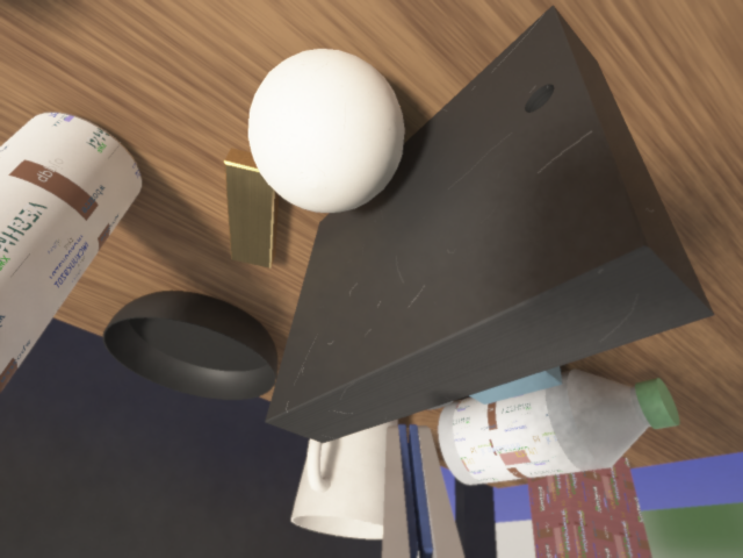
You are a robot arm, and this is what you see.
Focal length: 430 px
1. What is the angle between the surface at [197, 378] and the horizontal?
roughly 75 degrees
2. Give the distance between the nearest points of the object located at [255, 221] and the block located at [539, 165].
roughly 2.3 cm
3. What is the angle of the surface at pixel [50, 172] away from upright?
roughly 0 degrees
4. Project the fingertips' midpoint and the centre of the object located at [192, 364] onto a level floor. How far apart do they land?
roughly 24.4 cm
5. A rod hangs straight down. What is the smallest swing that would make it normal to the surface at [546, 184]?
roughly 90 degrees
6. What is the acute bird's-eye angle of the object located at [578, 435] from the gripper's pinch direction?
roughly 47 degrees
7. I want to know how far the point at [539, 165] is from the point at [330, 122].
roughly 6.3 cm
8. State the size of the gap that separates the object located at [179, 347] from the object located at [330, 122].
roughly 14.5 cm
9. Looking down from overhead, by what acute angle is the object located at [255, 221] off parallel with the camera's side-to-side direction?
roughly 78 degrees
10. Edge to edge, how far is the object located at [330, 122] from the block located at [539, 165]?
roughly 0.6 cm
